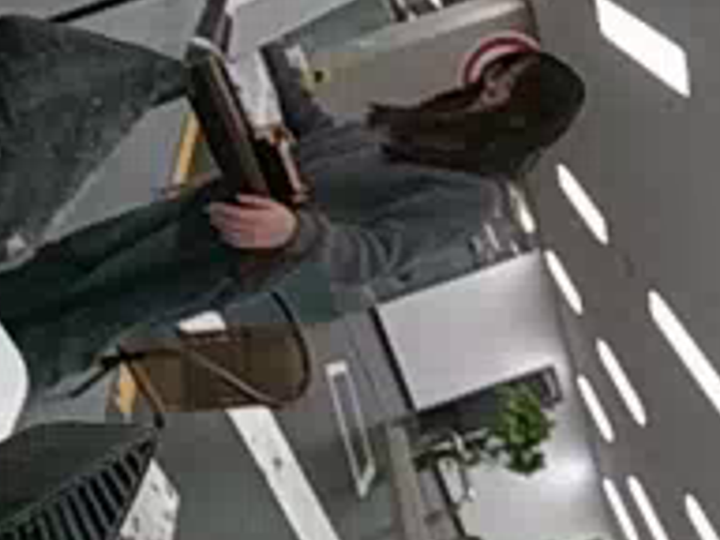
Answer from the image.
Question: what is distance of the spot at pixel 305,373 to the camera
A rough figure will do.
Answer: 2.3 m from the camera.

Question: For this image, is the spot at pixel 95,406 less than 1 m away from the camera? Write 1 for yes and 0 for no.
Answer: 0

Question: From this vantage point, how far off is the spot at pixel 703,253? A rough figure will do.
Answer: The depth is 4.9 m.

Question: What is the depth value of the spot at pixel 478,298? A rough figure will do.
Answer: Depth: 10.7 m.

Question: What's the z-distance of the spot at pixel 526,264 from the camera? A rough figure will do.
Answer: It's roughly 10.7 m from the lens.

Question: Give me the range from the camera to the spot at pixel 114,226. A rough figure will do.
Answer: About 1.8 m.

